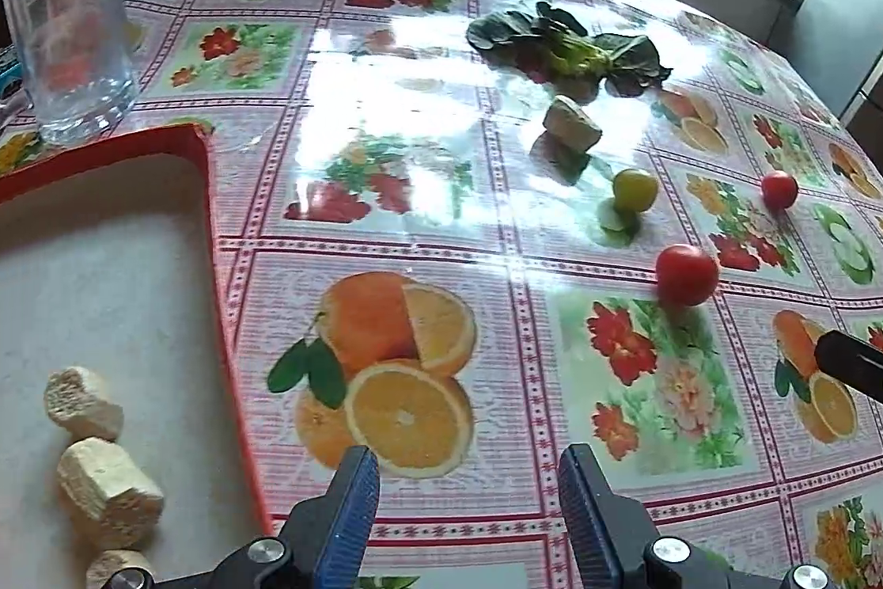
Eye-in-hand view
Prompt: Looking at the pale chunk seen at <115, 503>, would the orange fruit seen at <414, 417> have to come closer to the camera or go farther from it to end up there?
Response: closer

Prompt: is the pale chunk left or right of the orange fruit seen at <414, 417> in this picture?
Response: left

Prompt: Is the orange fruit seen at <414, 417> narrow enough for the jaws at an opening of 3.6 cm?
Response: No.

